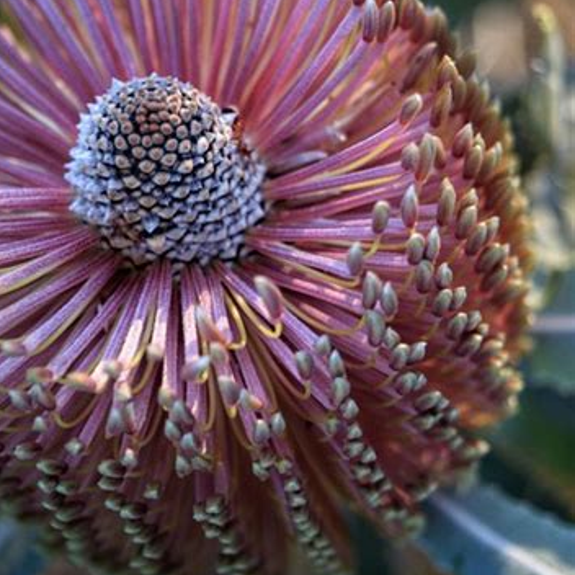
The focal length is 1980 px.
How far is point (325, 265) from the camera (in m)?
0.237
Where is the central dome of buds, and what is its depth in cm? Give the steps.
Location: (165, 172)
Edges: (87, 110), (242, 237)
Size in the image = sqrt((242 - 87)^2 + (237 - 110)^2) = 200 px
Real size ≈ 2.4 cm
Depth = focal length * real size / size in the image = 1980 * 2.4 / 200 = 23.8 cm
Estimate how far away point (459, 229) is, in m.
0.237
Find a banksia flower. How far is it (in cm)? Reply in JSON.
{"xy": [193, 239], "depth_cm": 24.1}
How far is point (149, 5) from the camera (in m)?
0.251
